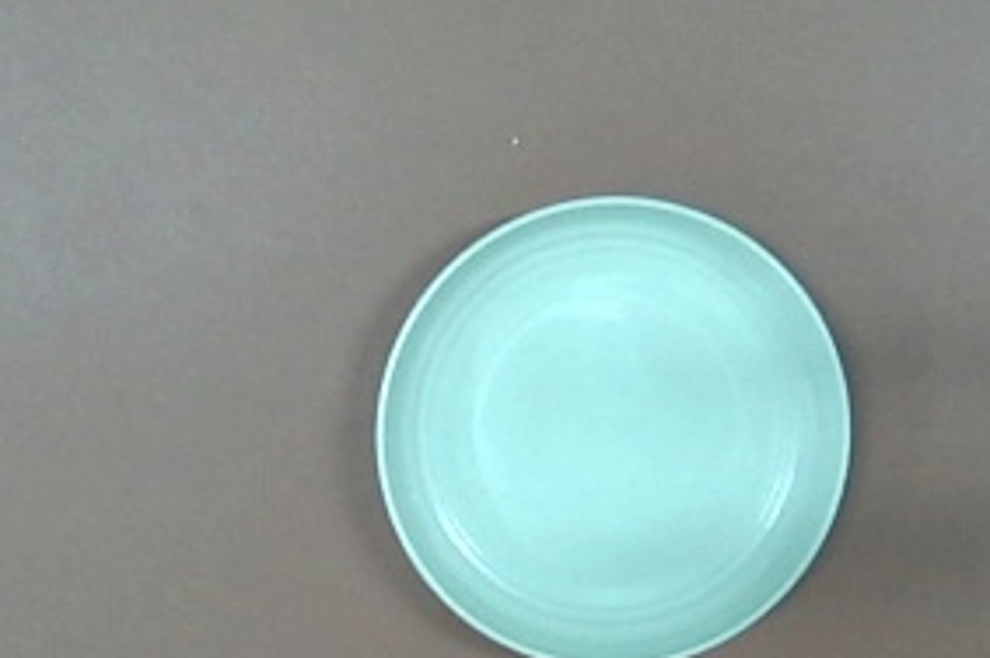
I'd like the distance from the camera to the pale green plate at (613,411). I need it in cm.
53.6 cm
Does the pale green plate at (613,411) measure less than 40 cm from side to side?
yes
